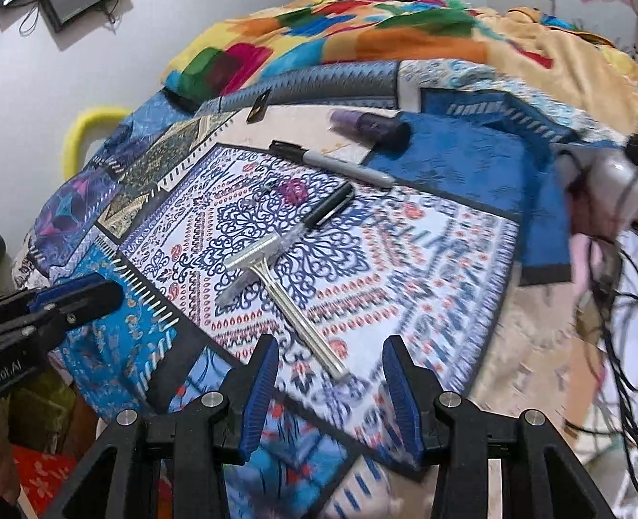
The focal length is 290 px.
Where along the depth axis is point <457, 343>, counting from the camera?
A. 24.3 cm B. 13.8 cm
B.
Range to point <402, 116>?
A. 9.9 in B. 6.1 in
A.
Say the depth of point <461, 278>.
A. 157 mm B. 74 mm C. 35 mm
A.
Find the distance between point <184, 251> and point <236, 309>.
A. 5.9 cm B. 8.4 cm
B.
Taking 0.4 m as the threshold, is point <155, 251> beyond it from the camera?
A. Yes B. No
B.
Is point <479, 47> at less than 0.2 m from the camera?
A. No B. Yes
A.
